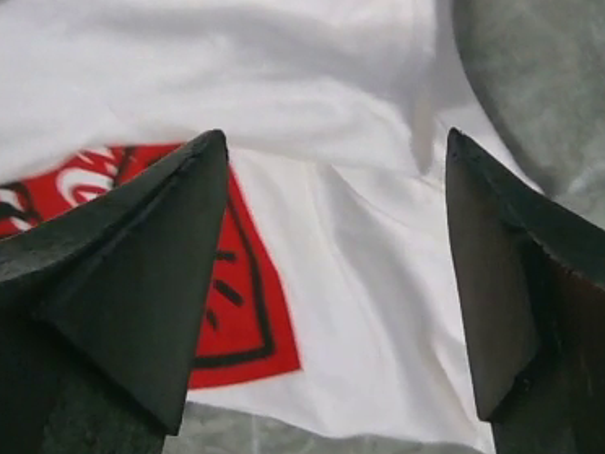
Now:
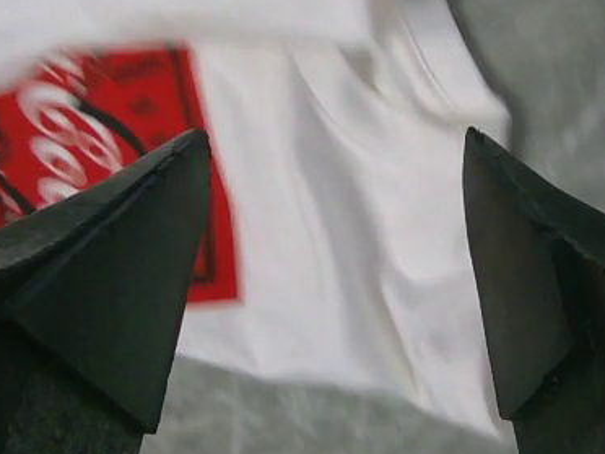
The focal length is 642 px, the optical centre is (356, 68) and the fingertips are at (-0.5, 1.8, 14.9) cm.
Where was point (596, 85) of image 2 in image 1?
[583, 156]
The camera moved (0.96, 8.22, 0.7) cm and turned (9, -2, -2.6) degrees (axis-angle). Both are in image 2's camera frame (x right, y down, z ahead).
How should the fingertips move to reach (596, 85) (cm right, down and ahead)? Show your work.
Same point in image 1: (583, 156)
Lens distortion: small
Without the rotation = (583, 156) rotated by (-9, 2, 2.6) degrees = (611, 275)
Disparity in y = 275 - 85 = 190 px
Pixels from centre = 275 - 68 = 207 px
Depth = (focal length · move down - pixels from centre · move ahead) / disparity = (642 · 8.22 - 207 · 0.7) / 190 = (5277.24 - 144.9) / 190 = 5132.34 / 190 = 27.0 cm
Right of the camera = (x - centre x) · depth / focal length = (596 - 356) · 27.0 / 642 = 10.1 cm
Down from the camera = (y - centre y) · depth / focal length = (85 - 68) · 27.0 / 642 = 0.7 cm
From the fingertips = (right, down, depth) - fingertips = (10.1, 0.7, 27.0) - (-0.5, 1.8, 14.9) = (10.6, -1.1, 12.1) cm
Would the fingertips close on that exact spot? no
